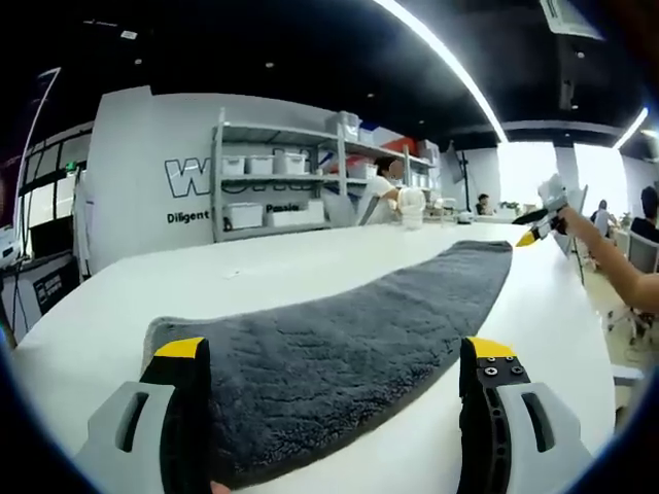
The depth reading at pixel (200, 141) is two hundred seven centimetres.
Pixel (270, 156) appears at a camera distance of two hundred twenty centimetres.
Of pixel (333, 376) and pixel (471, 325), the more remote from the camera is pixel (471, 325).
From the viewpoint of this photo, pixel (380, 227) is one hundred thirty-one centimetres away.
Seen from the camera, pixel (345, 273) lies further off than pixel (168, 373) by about thirty-three centimetres.
